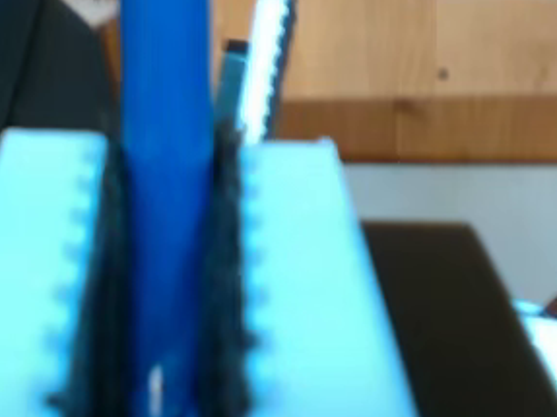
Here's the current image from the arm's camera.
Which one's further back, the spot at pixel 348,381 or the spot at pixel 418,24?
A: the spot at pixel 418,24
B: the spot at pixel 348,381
A: the spot at pixel 418,24
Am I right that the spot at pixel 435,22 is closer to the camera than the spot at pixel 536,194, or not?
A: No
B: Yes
B: Yes
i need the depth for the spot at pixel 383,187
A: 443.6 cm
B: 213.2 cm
B: 213.2 cm
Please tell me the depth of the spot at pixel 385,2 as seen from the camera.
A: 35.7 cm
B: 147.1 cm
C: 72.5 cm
C: 72.5 cm
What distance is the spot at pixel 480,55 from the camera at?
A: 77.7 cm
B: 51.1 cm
A: 77.7 cm
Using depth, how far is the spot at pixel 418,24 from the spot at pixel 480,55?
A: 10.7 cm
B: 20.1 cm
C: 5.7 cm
C: 5.7 cm
